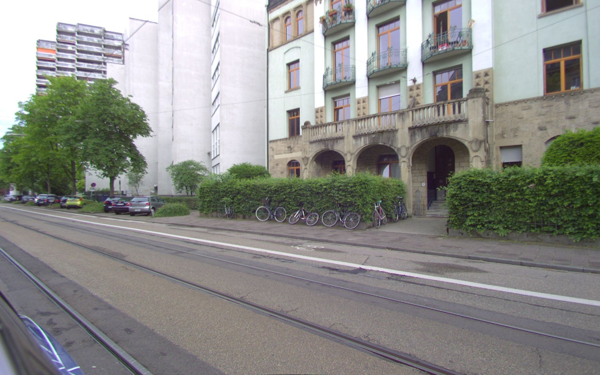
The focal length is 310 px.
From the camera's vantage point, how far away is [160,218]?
20.6m

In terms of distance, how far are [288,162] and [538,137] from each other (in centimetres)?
1444

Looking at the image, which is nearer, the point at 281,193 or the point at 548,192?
the point at 548,192

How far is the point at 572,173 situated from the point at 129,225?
18.0m

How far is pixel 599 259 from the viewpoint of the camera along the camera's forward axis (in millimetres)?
6525

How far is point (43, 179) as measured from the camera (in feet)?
181

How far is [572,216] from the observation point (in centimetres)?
806

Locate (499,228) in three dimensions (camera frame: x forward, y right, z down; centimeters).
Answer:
(910, 595, 120)

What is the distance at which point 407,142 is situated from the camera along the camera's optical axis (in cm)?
1485

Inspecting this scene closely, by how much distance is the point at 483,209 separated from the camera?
9402 mm

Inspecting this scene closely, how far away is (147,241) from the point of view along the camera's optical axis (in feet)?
33.3

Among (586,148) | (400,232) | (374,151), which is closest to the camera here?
(586,148)

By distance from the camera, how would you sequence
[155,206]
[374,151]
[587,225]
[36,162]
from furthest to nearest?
[36,162] → [155,206] → [374,151] → [587,225]

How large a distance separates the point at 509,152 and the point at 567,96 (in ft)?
9.39

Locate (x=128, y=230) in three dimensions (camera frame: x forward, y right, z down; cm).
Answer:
(1321, -705, 182)

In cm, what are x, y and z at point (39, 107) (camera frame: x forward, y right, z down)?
(3882, -3191, -961)

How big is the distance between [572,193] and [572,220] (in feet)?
2.23

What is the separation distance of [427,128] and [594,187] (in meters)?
7.07

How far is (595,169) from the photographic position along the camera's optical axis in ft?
25.7

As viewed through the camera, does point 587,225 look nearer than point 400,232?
Yes

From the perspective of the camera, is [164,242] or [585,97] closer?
[164,242]

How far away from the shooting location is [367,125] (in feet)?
53.2

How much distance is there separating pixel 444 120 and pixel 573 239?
710cm
